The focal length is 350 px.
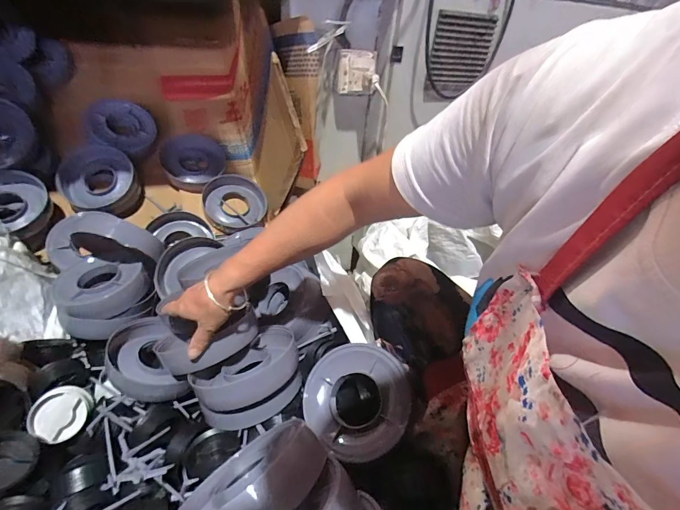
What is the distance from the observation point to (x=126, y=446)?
0.49 meters

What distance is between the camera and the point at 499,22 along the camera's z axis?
74.5cm

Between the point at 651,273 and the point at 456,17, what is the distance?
2.450ft

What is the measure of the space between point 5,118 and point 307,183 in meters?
0.64

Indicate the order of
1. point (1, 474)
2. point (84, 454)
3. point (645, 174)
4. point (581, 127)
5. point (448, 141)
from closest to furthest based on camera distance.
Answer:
point (645, 174)
point (581, 127)
point (448, 141)
point (1, 474)
point (84, 454)

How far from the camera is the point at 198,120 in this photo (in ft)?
3.22

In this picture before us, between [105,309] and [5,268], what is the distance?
190mm

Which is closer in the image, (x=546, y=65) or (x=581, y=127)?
(x=581, y=127)

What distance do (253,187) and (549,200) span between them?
2.683 ft

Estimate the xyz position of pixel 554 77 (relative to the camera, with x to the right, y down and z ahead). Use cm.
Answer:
(12.9, -10.7, 20.9)

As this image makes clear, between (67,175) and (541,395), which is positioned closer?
(541,395)

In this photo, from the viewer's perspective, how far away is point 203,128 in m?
0.98

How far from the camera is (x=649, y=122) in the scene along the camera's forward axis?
0.17 m

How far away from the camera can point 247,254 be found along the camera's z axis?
0.43 metres

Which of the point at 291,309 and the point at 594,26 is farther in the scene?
the point at 291,309

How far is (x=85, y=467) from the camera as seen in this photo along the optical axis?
443 millimetres

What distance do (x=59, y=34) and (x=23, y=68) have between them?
0.19m

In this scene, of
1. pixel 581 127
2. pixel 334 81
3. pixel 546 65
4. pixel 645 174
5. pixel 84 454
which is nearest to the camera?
pixel 645 174

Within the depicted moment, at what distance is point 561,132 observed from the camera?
204 millimetres

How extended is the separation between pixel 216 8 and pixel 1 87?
53.9 cm

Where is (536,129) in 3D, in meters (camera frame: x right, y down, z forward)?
(0.121, -0.078, 0.214)

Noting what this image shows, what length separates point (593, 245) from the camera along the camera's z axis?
0.18 metres

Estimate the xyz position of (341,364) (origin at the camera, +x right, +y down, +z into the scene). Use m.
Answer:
(0.002, 0.159, 0.504)
